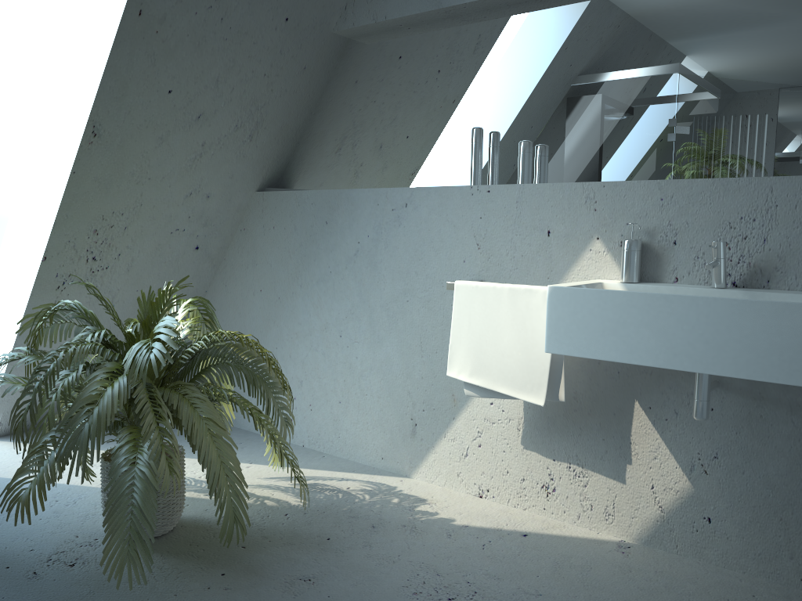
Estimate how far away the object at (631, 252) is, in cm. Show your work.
Edges: (631, 222), (630, 283)
True span ≈ 19.8 cm
Span in pixels = √((631 - 630)² + (283 - 222)²) = 61 px
Focal length ≈ 690 px
Distance from the camera = focal length · true span / span in pixels = 690 · 19.8 / 61 = 224.0 cm
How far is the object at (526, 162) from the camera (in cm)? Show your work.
Edges: (526, 139), (524, 184)
True span ≈ 16.5 cm
Span in pixels = √((526 - 524)² + (184 - 139)²) = 45 px
Distance from the camera = focal length · true span / span in pixels = 690 · 16.5 / 45 = 253.0 cm
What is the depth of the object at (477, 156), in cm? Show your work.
Edges: (477, 126), (475, 185)
True span ≈ 23.1 cm
Span in pixels = √((477 - 475)² + (185 - 126)²) = 59 px
Distance from the camera = focal length · true span / span in pixels = 690 · 23.1 / 59 = 270.2 cm
